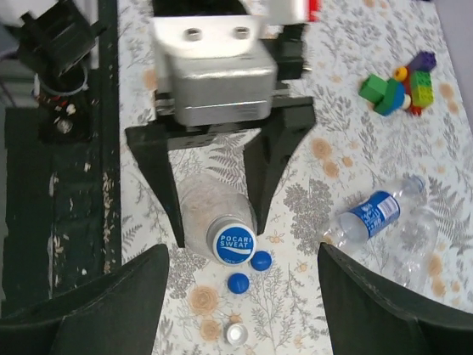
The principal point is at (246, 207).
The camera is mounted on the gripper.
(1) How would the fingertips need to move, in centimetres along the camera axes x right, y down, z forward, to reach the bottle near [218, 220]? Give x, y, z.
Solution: (-1.8, -1.0, 8.1)
